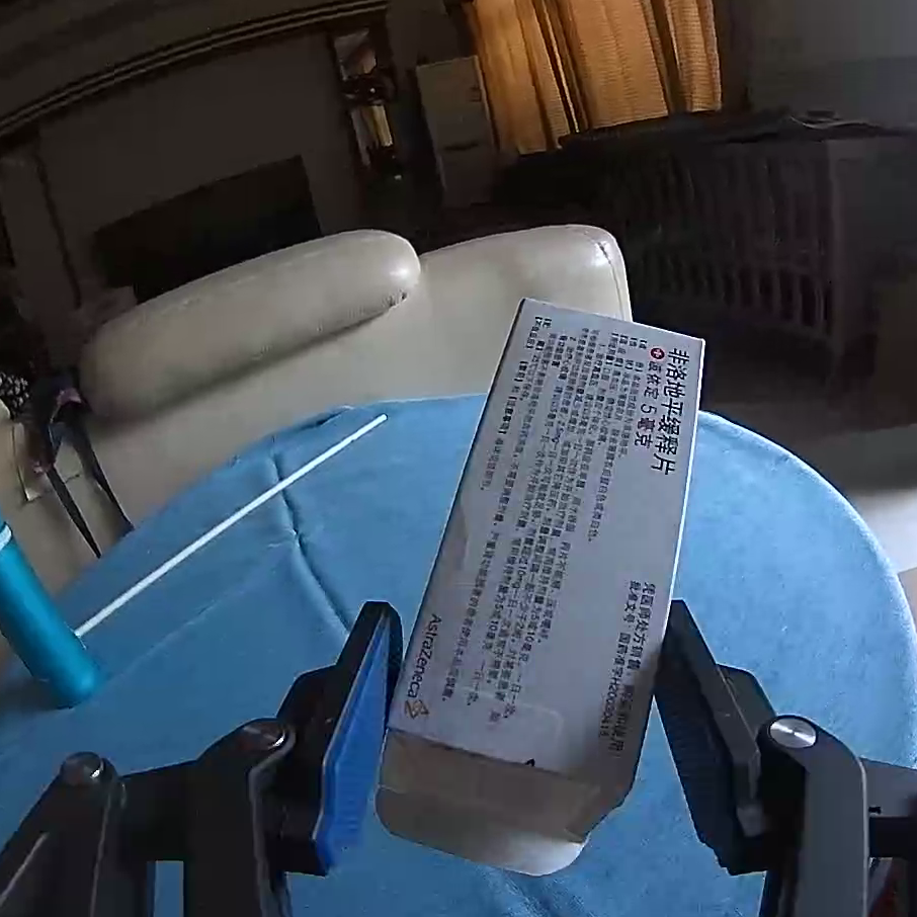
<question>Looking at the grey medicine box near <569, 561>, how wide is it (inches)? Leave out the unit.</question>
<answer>1.7</answer>
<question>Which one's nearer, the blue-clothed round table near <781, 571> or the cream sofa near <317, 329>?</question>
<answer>blue-clothed round table</answer>
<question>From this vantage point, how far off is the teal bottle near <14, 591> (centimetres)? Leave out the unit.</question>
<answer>39.3</answer>
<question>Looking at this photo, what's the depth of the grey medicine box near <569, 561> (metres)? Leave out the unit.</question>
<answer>0.113</answer>
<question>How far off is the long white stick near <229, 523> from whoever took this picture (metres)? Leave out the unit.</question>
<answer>0.678</answer>
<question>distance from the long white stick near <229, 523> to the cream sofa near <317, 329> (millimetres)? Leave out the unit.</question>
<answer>303</answer>
